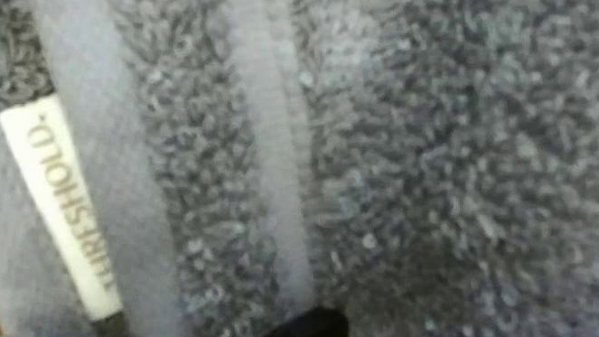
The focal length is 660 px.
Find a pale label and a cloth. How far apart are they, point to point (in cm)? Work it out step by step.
Pale label: pixel (60, 206), depth ≈ 11.6 cm
Cloth: pixel (489, 95), depth ≈ 11.8 cm
Gap across the image ≈ 7.8 cm
Depth gap = 11.8 - 11.6 = 0.2 cm
Total distance = √(gap across the image² + depth gap²) = √(7.8² + 0.2²) = 7.8 cm
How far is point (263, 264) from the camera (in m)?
0.126
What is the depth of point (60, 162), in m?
0.115
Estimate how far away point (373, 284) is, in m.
0.131
